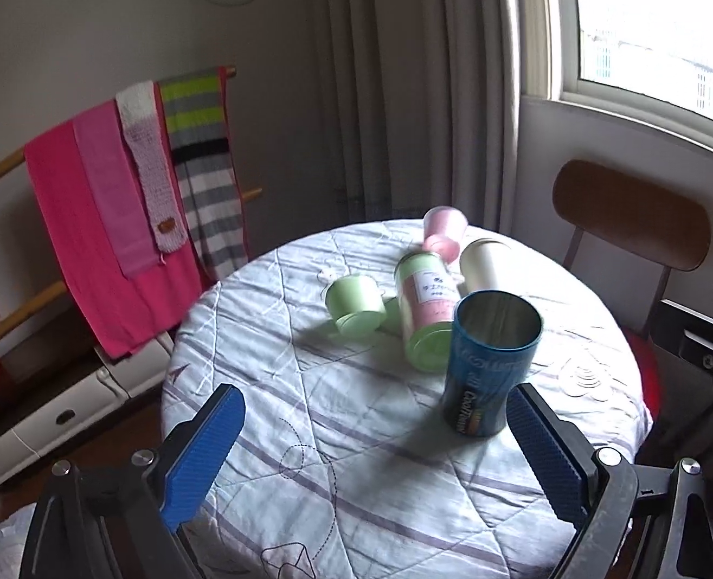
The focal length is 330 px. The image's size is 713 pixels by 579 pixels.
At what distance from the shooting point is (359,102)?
3.542 ft

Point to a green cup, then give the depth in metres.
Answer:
(357,304), 0.340 metres

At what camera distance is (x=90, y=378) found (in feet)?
2.964

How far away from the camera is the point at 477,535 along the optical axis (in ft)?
0.581

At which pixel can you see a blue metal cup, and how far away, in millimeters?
[489, 364], 196 millimeters

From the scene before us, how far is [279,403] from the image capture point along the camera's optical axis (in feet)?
0.978

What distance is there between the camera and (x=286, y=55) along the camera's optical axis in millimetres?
1194

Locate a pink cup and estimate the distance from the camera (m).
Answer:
[443,231], 0.440 m

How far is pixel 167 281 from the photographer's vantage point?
3.264 feet

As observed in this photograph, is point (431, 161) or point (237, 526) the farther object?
point (431, 161)

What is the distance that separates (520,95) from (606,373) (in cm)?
81.3

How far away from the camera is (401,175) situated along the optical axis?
1157 millimetres

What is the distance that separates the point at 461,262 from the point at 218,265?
36.48 inches

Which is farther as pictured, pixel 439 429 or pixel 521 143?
pixel 521 143

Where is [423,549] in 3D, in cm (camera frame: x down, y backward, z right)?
(17.9, -17.5, 4.3)

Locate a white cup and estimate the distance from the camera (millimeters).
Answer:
(484, 264), 355 millimeters

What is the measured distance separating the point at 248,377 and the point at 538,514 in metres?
0.298

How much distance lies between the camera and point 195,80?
82.0cm

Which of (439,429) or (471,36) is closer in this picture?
(439,429)

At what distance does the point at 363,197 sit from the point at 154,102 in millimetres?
904

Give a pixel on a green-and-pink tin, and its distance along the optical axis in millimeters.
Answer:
[427, 315], 291 millimeters

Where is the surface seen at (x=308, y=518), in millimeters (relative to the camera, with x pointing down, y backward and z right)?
(169, -204, -38)
